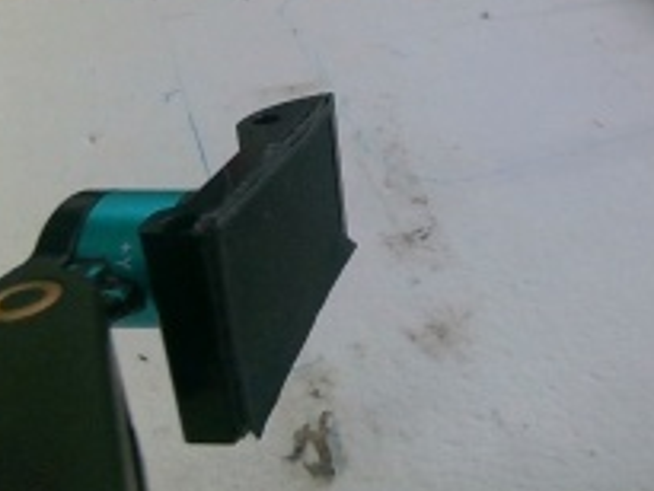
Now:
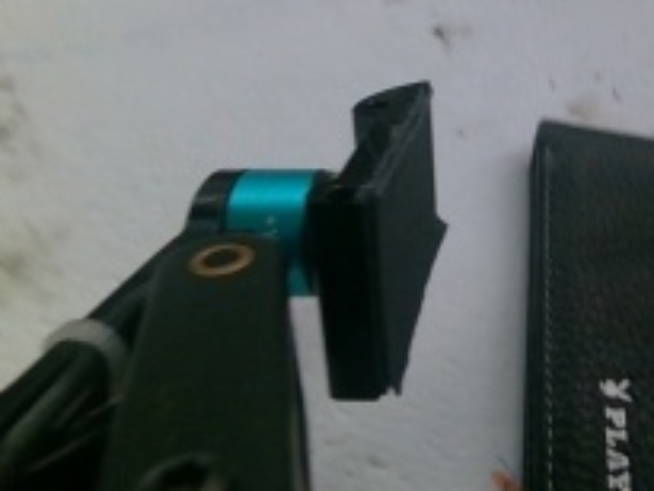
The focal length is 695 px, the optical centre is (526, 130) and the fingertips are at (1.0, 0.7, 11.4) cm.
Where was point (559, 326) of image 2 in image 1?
out of view
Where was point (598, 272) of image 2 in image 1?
out of view
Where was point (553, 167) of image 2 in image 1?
out of view
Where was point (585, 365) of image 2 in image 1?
out of view
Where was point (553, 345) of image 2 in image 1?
out of view
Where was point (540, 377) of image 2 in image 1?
out of view
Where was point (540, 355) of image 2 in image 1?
out of view
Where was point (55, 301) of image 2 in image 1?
[467, 361]
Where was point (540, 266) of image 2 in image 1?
out of view
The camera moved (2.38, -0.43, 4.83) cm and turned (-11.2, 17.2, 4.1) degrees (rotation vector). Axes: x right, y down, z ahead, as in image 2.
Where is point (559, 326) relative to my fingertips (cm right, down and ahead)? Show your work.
Match in image 1: out of view, so can't triangulate
Depth by eye: about 14.5 cm
Right of the camera = (x - centre x) * depth / focal length = (559 - 526) * 14.5 / 695 = 0.7 cm
Down from the camera = (y - centre y) * depth / focal length = (326 - 130) * 14.5 / 695 = 4.1 cm
From the fingertips = (right, down, depth) - fingertips = (0.7, 4.1, 14.5) - (1.0, 0.7, 11.4) = (-0.3, 3.4, 3.1) cm
Is that point where the fingertips would close? no
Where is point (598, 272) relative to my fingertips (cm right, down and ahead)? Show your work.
Match in image 1: out of view, so can't triangulate
Depth by eye: about 15.7 cm
Right of the camera = (x - centre x) * depth / focal length = (598 - 526) * 15.7 / 695 = 1.6 cm
Down from the camera = (y - centre y) * depth / focal length = (272 - 130) * 15.7 / 695 = 3.2 cm
From the fingertips = (right, down, depth) - fingertips = (1.6, 3.2, 15.7) - (1.0, 0.7, 11.4) = (0.6, 2.5, 4.3) cm
Is that point where the fingertips would close? no
